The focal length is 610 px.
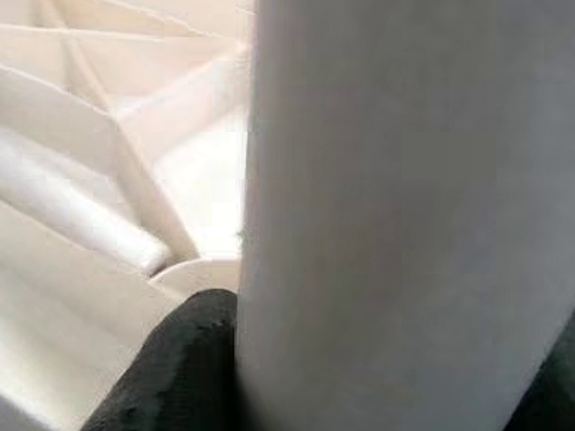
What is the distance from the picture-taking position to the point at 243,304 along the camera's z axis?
0.066 meters

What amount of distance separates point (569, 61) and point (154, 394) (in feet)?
0.172

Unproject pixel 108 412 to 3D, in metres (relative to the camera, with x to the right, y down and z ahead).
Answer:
(-0.019, 0.021, 0.064)

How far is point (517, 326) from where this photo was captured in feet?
0.178

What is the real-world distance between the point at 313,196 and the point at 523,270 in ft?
0.064

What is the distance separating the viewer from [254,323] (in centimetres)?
6.4

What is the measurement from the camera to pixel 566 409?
0.203 ft

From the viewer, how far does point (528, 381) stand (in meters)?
0.063

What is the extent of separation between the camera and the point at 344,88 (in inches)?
2.10

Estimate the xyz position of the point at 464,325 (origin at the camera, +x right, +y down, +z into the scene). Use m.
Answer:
(0.016, 0.010, 0.053)

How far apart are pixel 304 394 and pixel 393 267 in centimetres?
1.9

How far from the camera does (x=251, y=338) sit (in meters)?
0.066

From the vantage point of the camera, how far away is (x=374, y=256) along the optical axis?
53 millimetres

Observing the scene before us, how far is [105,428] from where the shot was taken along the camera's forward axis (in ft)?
0.204

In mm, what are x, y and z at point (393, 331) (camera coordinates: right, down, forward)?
(10, 11, 54)

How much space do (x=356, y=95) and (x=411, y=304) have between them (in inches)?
0.75
